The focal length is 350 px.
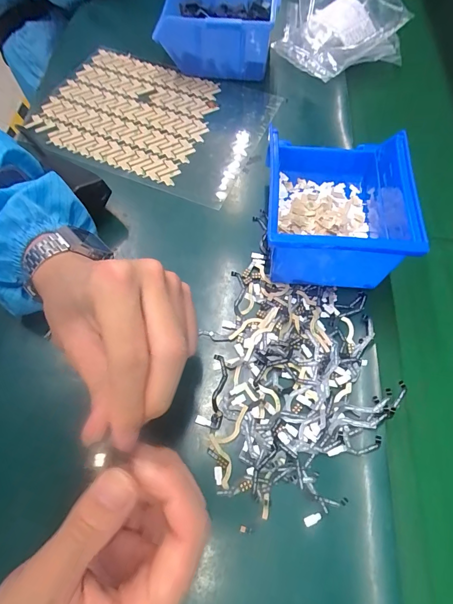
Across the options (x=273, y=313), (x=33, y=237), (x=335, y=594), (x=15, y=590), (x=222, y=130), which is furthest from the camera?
(x=222, y=130)

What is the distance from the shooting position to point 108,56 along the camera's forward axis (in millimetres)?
440

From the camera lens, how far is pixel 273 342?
0.907ft

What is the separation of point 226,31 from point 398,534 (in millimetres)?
470

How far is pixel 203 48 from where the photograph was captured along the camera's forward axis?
0.39m

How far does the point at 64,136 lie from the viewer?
0.38 meters

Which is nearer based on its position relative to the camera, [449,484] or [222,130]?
[449,484]

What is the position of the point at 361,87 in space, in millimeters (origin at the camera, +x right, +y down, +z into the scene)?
(174, -278, 457)

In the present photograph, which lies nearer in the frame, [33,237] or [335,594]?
[335,594]

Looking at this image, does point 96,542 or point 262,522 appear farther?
point 262,522

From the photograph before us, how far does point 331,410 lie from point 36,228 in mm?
248

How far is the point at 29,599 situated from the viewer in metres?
0.15

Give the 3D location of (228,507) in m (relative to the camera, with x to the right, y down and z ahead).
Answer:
(0.001, 0.134, 0.231)

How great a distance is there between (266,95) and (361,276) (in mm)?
270

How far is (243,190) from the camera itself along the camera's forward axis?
1.164 feet

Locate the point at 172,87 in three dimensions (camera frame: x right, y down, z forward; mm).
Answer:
(-64, -253, 416)

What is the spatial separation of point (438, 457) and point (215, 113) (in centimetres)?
39.3

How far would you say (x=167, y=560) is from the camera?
0.16 metres

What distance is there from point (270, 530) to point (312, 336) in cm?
13.5

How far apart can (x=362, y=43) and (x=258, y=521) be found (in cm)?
52.0

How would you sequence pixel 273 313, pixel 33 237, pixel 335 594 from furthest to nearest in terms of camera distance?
pixel 273 313
pixel 33 237
pixel 335 594

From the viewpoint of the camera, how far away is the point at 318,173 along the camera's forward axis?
338 millimetres

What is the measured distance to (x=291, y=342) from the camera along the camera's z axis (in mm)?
277
